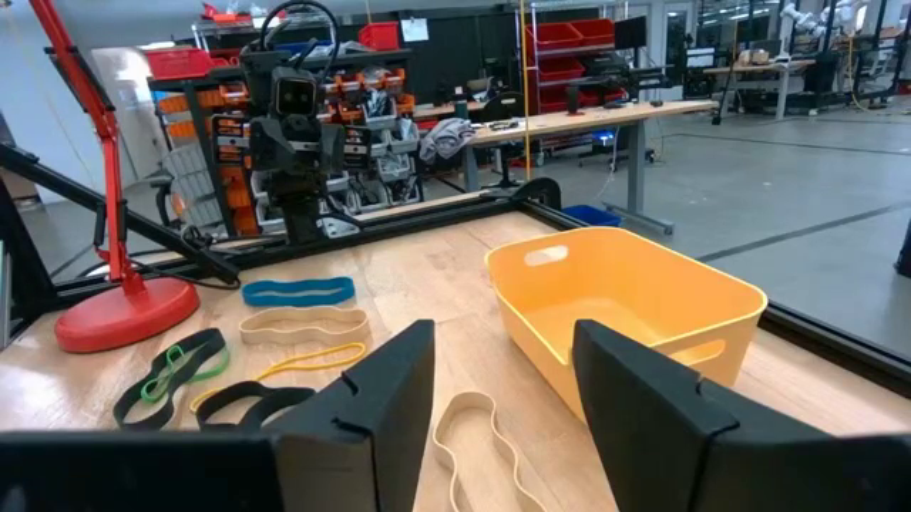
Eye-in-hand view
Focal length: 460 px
if the hand moves 10 cm straight ahead, does it still fall short of the yellow bin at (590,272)
True or false?

true

Could you work out how far sideways the hand must move to line up with the yellow bin?

12 cm right

